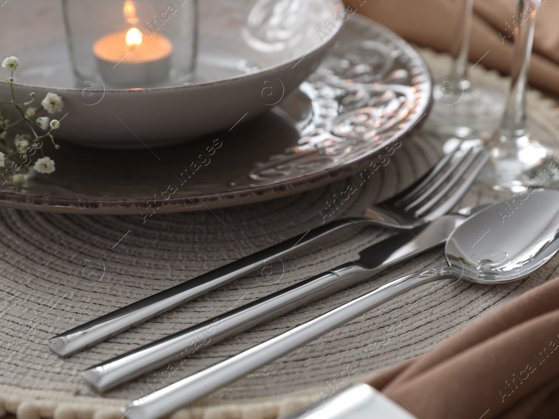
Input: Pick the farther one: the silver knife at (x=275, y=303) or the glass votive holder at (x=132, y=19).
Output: the glass votive holder
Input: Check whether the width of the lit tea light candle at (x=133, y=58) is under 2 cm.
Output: nope
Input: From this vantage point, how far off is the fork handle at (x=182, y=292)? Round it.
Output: ~37 cm
